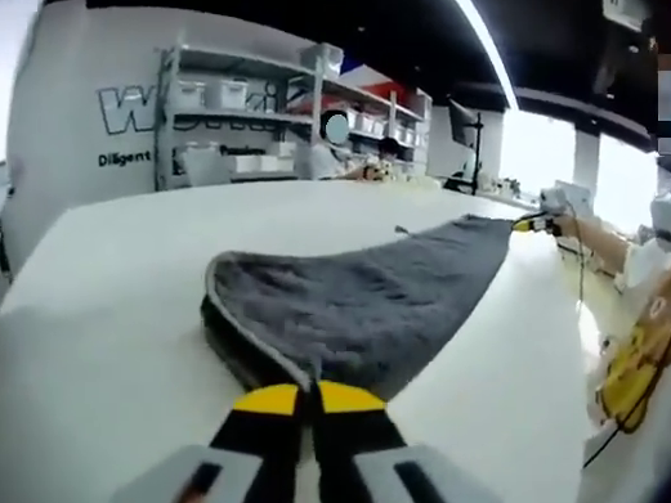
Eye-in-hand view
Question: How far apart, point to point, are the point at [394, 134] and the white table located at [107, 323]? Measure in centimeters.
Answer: The distance is about 423.6 cm.

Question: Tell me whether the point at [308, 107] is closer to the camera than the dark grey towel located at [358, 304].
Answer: No

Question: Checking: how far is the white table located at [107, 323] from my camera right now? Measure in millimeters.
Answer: Around 175 mm.

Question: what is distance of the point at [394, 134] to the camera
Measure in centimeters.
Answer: Roughly 381.3 cm.

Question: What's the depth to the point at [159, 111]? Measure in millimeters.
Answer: It's roughly 1864 mm from the lens.

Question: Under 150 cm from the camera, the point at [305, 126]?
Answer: No

